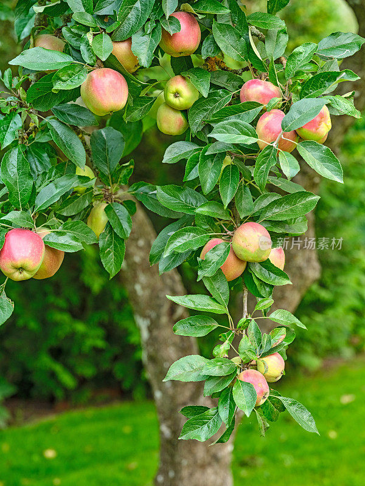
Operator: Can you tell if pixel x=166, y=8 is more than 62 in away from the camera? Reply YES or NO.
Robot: NO.
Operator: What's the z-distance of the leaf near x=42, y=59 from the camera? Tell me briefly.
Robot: Measured from the camera, the leaf near x=42, y=59 is 37.3 in away.
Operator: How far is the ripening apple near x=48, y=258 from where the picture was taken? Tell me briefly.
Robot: The ripening apple near x=48, y=258 sits 40.6 in from the camera.
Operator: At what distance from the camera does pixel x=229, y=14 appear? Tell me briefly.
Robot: In this image, the depth of pixel x=229, y=14 is roughly 39.1 in.
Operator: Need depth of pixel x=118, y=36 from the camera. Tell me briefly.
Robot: The depth of pixel x=118, y=36 is 38.0 in.
